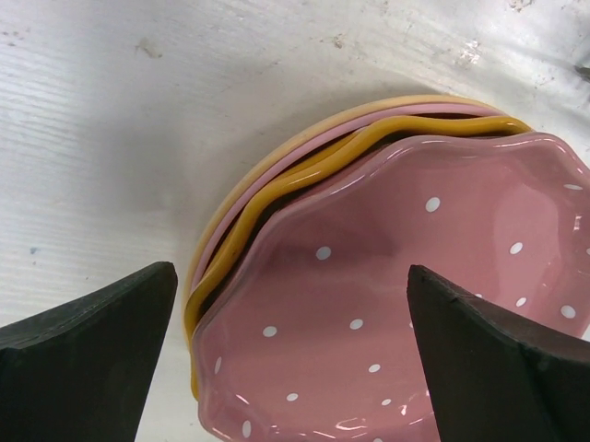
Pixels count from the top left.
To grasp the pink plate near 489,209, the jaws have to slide right.
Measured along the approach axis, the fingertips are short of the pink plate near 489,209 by 2.6 centimeters.
